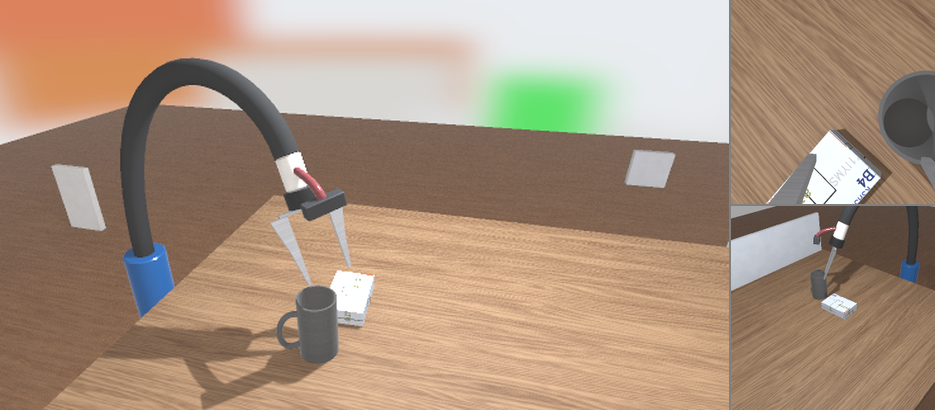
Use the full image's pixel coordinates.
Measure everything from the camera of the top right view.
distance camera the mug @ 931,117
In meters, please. 0.224 m
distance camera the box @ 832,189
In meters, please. 0.217 m
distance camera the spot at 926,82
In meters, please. 0.153 m
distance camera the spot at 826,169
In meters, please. 0.222 m
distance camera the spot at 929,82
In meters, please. 0.153 m
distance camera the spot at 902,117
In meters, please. 0.234 m
